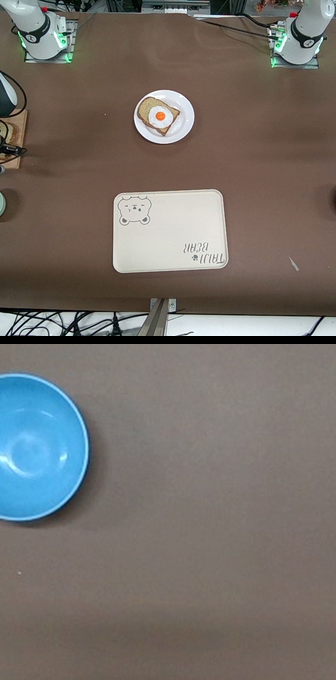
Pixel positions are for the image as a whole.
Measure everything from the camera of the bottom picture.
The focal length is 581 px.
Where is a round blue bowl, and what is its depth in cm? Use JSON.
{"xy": [17, 449], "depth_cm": 57.4}
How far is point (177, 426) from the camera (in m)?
0.58
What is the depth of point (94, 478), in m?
0.59
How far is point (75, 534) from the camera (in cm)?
59.5
